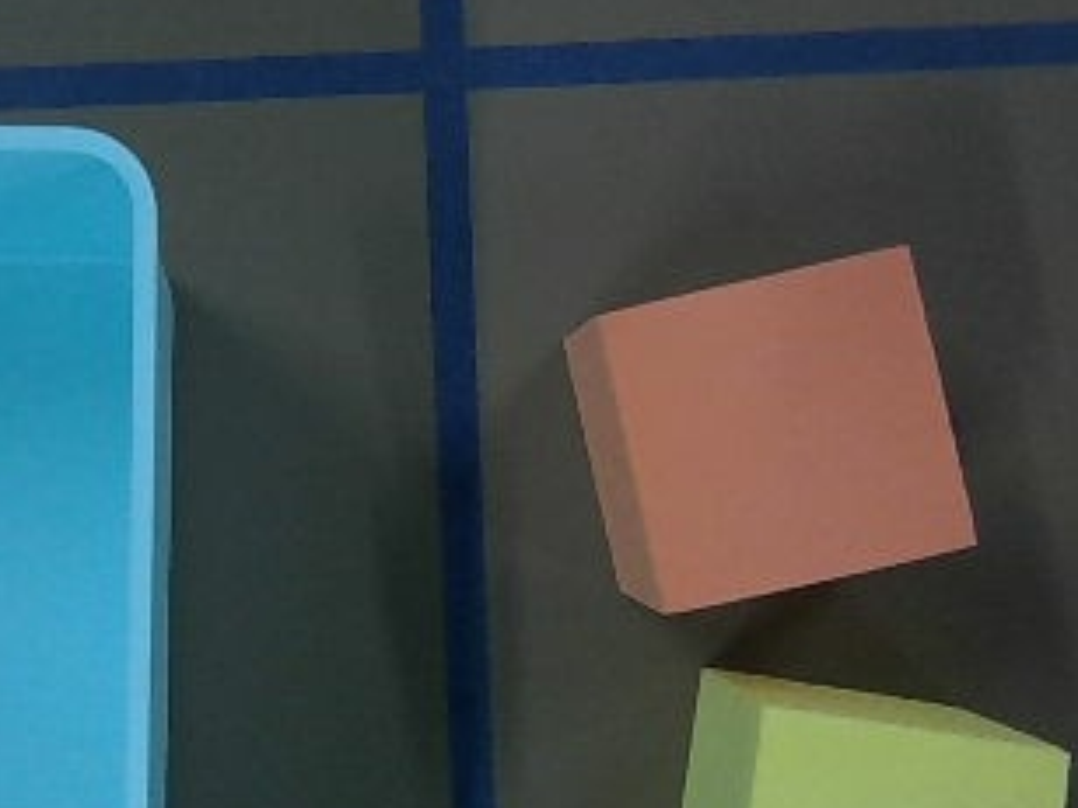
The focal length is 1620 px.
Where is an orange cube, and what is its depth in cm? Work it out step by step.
Position in the image: (771, 431)
Edges: (733, 283), (803, 583)
Size in pixels = √((803 - 733)² + (583 - 283)²) = 308 px
Actual size ≈ 6.1 cm
Depth = focal length × actual size / size in pixels = 1620 × 6.1 / 308 = 32.1 cm
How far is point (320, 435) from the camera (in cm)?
38.2
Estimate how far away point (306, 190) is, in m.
0.383
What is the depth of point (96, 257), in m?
0.375
